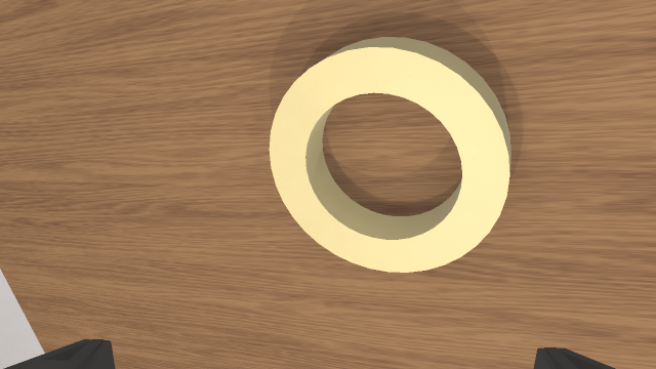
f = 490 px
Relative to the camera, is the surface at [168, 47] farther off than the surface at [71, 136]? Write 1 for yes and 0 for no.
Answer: 0
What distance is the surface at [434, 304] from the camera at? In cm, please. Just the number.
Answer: 28.5
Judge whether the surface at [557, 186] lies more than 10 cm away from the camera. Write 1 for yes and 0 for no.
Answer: 1
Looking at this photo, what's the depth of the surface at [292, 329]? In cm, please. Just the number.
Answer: 33.5
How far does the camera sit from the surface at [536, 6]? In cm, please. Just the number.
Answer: 20.1
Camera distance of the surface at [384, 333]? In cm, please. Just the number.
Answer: 30.8
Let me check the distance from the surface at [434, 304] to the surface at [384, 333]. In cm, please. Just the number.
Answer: 4.2
